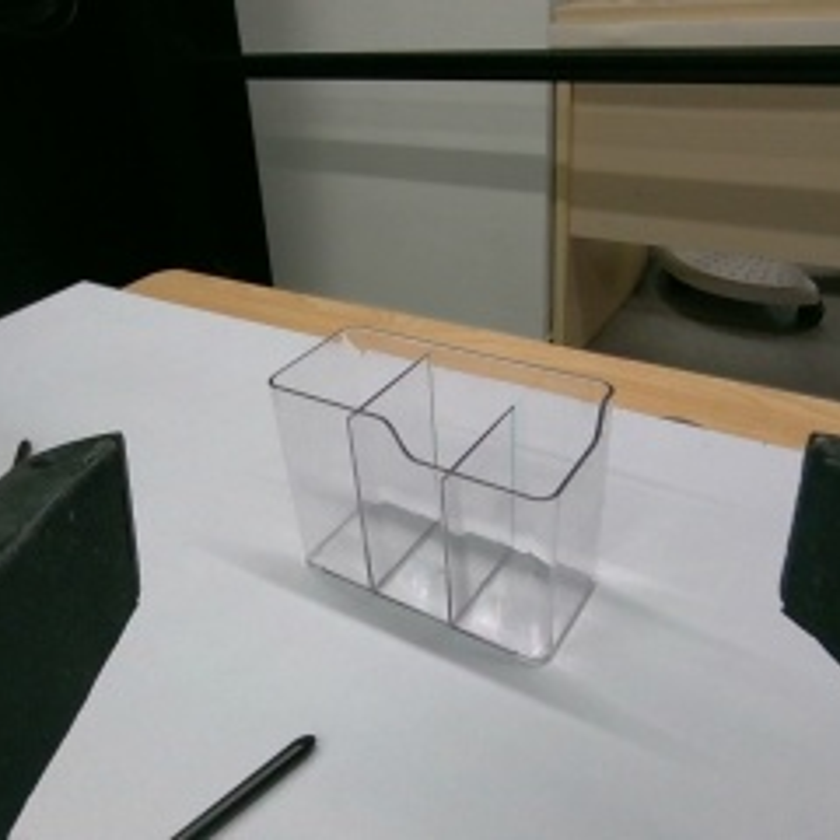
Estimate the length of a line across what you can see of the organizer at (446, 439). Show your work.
Real span ~ 11.1 cm
Opposite edges: (404, 602), (463, 350)
Span in pixels = sqrt((463 - 404)**2 + (602 - 350)**2) = 259 px
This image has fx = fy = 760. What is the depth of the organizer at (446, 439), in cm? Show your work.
Depth = focal length * real span / span in pixels = 760 * 11.1 / 259 = 32.6 cm
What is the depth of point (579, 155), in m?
1.472
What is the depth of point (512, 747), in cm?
27.3
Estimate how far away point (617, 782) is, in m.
0.258
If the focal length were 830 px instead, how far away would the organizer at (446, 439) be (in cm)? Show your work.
Depth = focal length * real span / span in pixels = 830 * 11.1 / 259 = 35.6 cm
